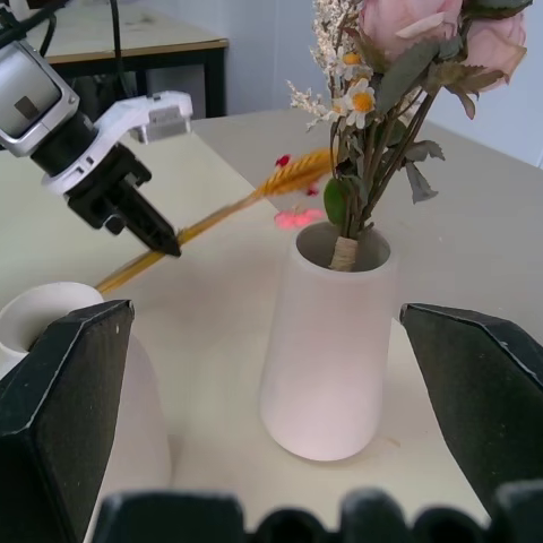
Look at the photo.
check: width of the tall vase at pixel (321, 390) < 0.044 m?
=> No
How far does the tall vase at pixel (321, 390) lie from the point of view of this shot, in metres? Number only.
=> 0.24
